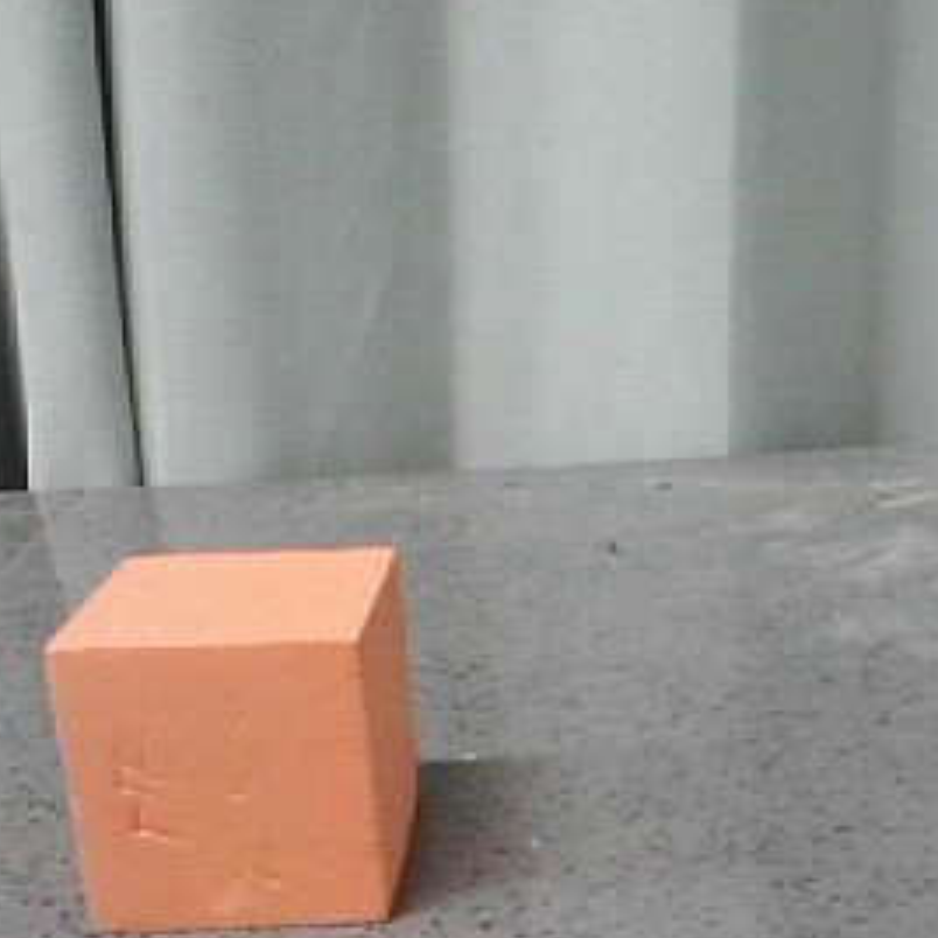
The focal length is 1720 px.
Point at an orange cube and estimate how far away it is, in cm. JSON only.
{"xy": [229, 743], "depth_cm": 33.1}
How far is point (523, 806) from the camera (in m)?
0.39
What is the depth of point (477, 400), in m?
0.67
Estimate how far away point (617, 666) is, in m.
0.47
